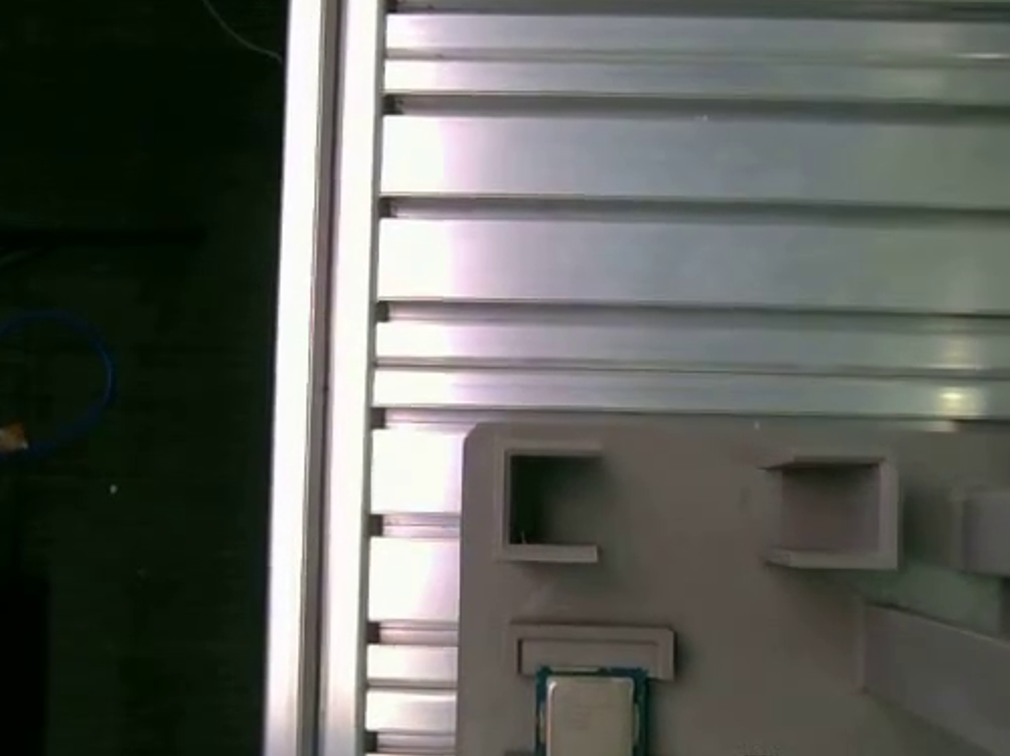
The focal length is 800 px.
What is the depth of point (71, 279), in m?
1.181
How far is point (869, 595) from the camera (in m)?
0.285
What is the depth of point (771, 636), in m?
0.285
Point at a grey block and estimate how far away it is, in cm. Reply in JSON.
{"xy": [561, 646], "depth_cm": 27.7}
